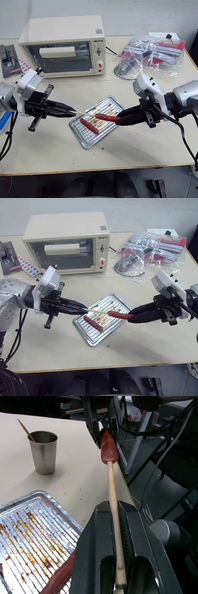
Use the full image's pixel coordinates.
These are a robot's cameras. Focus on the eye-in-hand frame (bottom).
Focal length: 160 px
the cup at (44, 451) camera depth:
35.4 centimetres
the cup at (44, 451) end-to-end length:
9.8 centimetres
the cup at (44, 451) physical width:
5.1 centimetres
